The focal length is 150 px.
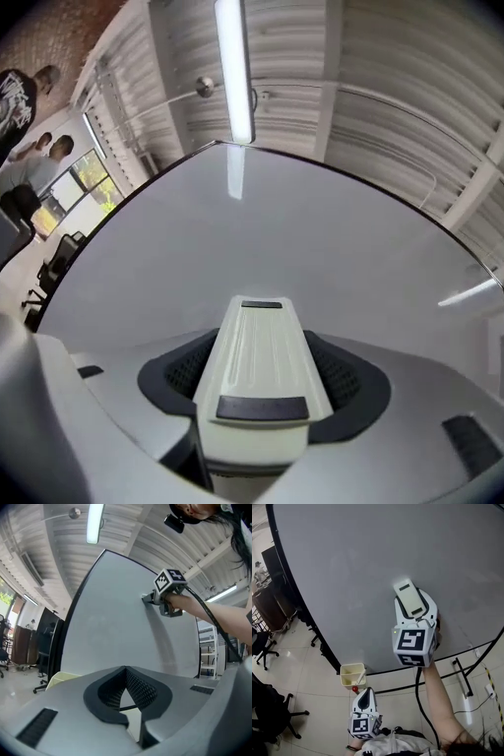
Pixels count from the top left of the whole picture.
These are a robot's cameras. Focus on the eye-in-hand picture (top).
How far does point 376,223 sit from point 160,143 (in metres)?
2.806

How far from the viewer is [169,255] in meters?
0.144

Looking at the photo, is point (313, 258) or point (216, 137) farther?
point (216, 137)

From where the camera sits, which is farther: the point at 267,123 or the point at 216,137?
the point at 216,137

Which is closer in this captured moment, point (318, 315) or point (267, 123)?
point (318, 315)

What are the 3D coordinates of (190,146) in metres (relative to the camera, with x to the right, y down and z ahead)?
(-0.837, -1.402, 1.669)

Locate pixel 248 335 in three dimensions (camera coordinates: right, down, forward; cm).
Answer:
(-0.3, 5.1, 8.4)

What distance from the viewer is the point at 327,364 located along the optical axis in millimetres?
59

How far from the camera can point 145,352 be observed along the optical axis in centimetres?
10.5

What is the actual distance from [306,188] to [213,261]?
19.9 cm

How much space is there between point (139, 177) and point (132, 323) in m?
3.162

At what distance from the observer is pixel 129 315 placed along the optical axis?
0.125 m

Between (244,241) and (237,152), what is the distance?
28.3cm

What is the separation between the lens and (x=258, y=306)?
10.9 cm

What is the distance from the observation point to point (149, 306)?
0.123 m

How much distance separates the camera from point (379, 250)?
156mm

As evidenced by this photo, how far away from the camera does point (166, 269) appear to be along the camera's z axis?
0.137 m

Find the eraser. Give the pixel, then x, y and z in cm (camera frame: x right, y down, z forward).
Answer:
[259,340], at (0.4, 5.2, 8.0)
